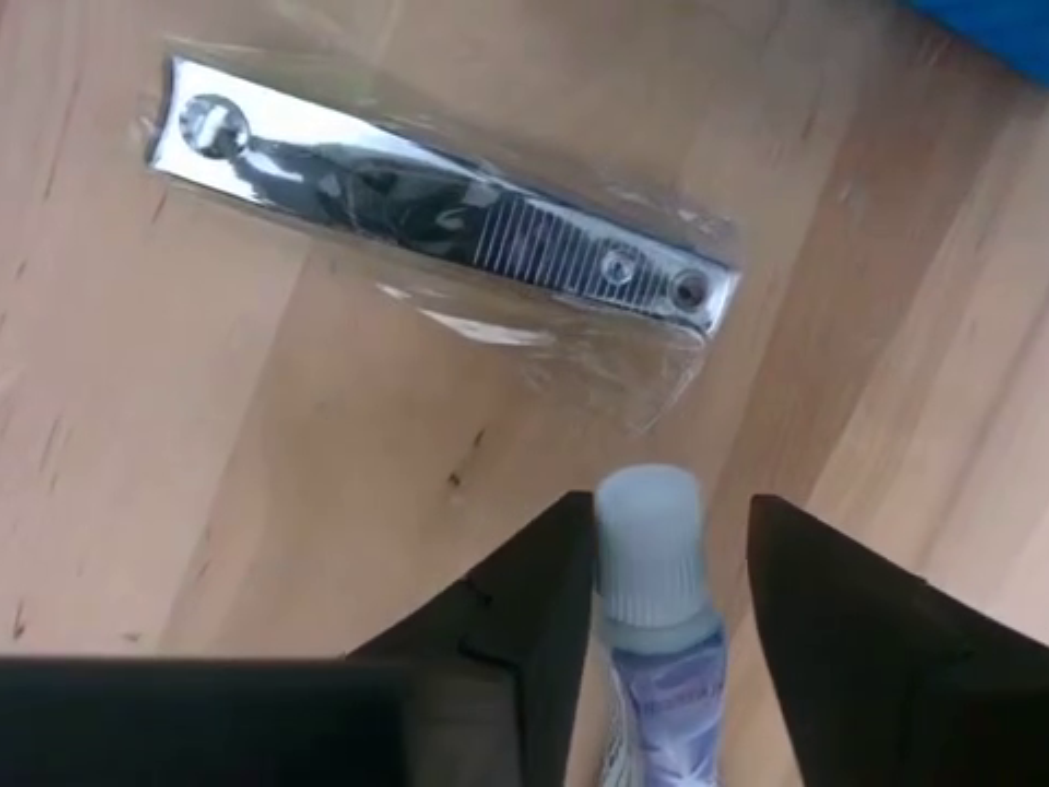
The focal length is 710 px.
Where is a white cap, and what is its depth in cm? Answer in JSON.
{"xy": [652, 576], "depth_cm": 9.8}
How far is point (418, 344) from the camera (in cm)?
11.1
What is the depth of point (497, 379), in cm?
11.4
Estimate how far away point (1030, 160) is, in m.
0.12
